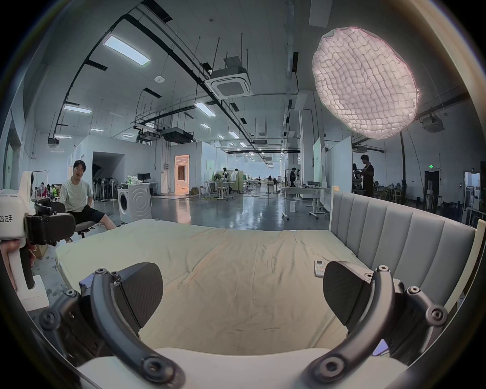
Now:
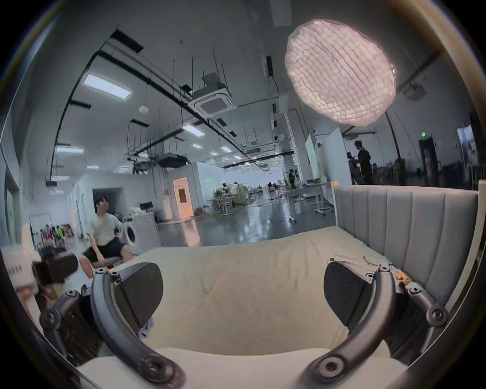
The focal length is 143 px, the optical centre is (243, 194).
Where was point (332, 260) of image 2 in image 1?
[320, 261]
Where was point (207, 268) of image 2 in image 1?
[193, 246]
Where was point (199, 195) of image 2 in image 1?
[198, 175]
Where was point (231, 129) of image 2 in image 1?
[242, 115]
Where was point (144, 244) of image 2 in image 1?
[135, 214]
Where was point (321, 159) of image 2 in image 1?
[325, 164]
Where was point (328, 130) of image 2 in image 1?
[339, 138]
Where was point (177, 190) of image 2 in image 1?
[177, 166]
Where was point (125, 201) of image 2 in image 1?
[124, 168]
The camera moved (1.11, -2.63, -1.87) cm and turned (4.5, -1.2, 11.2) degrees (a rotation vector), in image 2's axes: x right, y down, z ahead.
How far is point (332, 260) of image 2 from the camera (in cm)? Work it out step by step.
In image 1: (320, 261)
Lens distortion: too large to triangulate
Depth ≈ 63.9 cm
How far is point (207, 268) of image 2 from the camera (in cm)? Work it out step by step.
In image 1: (193, 246)
Lens distortion: too large to triangulate
Depth ≈ 87.6 cm
